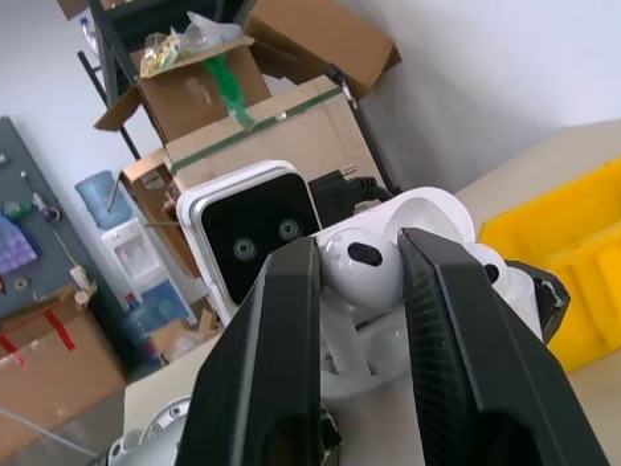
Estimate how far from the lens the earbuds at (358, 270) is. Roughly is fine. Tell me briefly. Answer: Somewhere near 9 centimeters.
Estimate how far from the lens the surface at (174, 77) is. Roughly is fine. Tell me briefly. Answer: Somewhere near 100 centimeters.
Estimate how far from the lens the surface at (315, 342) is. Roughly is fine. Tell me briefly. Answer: Somewhere near 7 centimeters.
